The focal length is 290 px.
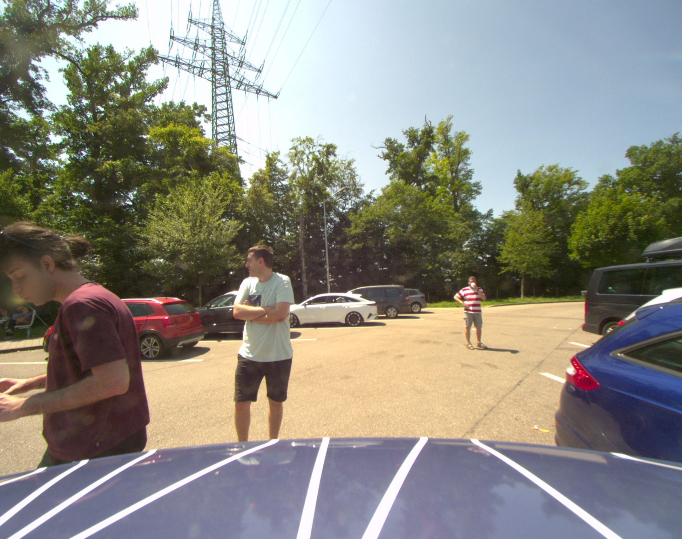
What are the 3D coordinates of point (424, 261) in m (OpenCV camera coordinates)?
(7.56, -0.61, 26.83)

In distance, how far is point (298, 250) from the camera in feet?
84.3

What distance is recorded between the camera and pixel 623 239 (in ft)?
82.4

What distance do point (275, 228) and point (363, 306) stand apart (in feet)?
63.2

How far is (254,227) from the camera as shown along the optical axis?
991 inches

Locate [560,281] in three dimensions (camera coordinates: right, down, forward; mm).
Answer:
(27157, 1581, 37218)

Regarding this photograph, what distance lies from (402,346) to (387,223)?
23.1m

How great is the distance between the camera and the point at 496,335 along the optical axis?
9.66 m

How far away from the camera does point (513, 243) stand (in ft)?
94.5

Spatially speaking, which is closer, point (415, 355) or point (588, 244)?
point (415, 355)

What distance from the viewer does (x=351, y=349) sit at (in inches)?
313

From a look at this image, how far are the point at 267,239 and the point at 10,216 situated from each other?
50.5 ft

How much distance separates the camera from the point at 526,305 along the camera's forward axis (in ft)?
74.6

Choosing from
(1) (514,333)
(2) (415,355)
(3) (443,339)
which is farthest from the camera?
(1) (514,333)

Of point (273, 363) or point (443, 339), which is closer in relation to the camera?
point (273, 363)

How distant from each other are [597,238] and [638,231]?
8.27 ft

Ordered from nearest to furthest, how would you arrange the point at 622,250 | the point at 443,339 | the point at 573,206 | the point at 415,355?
the point at 415,355 → the point at 443,339 → the point at 622,250 → the point at 573,206

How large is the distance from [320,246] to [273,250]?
5983mm

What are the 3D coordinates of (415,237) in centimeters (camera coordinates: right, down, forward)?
(698, -293, 2802)

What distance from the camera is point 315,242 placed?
29.9 m

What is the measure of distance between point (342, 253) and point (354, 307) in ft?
52.3

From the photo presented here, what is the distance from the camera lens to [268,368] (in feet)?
7.53

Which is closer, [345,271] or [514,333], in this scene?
[514,333]
